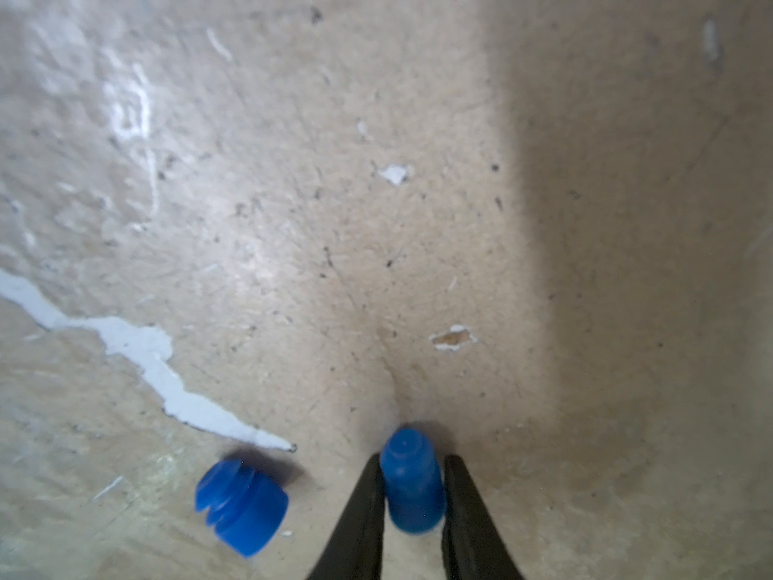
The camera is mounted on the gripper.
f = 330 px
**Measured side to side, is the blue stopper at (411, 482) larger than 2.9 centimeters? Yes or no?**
no

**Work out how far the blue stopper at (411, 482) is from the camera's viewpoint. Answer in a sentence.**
The depth is 8.1 centimeters.

